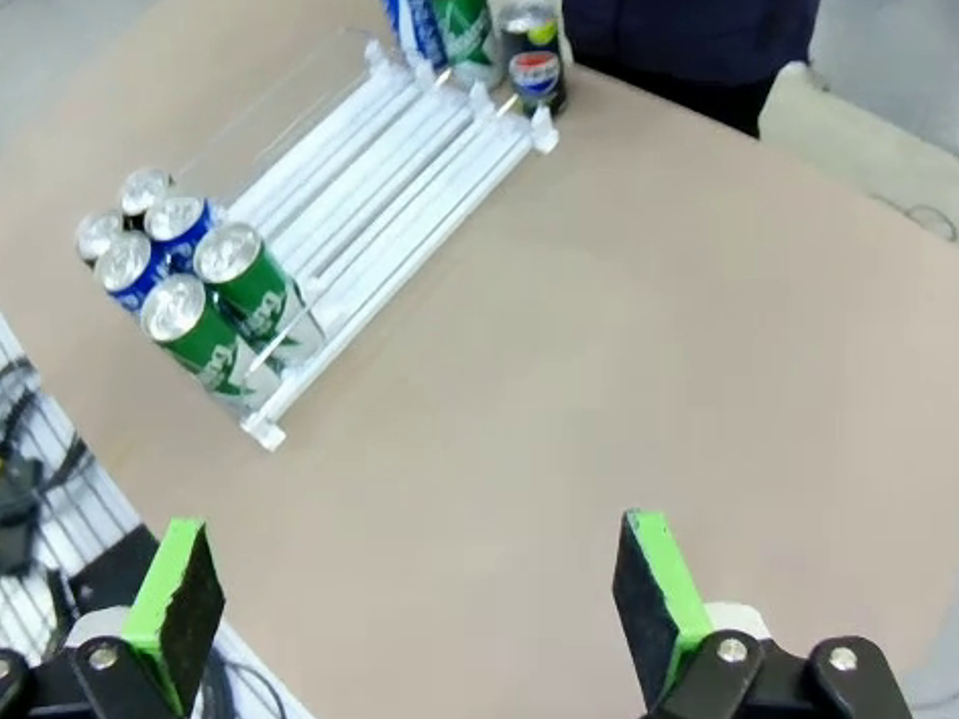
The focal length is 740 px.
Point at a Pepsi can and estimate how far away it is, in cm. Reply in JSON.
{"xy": [528, 23], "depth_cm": 60.0}
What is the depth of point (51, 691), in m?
0.084
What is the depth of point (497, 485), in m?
0.515
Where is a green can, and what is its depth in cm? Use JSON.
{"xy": [461, 5], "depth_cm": 63.7}
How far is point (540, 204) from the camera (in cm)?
63.5
